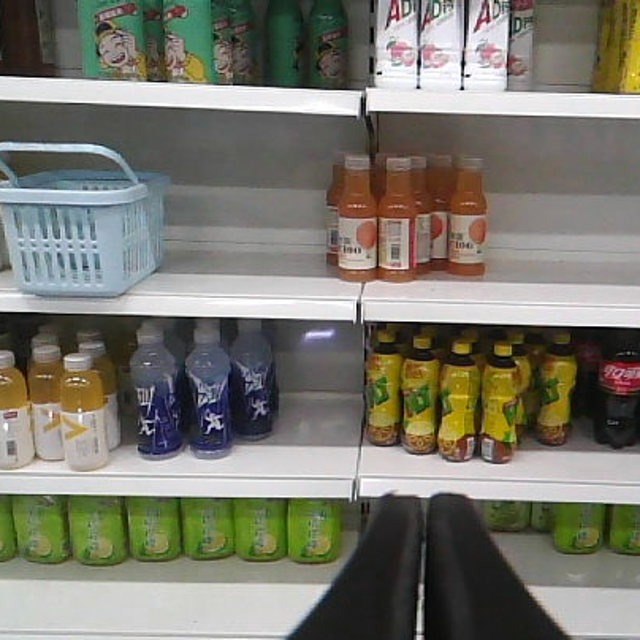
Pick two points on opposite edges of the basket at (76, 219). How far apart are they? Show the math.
Physical size ≈ 24.8 cm
Endpoints: (0, 218), (163, 222)
Apparent size = √((163 − 0)² + (222 − 218)²) = 163 px
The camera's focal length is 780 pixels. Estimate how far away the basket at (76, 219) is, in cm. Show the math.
Distance from the camera = focal length × physical size ÷ apparent size = 780 × 24.8 ÷ 163 = 118.7 cm
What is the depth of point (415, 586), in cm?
9.0
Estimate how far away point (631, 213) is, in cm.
147.6
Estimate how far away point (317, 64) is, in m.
1.32
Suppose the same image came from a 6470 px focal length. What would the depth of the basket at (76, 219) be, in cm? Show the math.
Distance from the camera = focal length × physical size ÷ apparent size = 6470 × 24.8 ÷ 163 = 984.4 cm
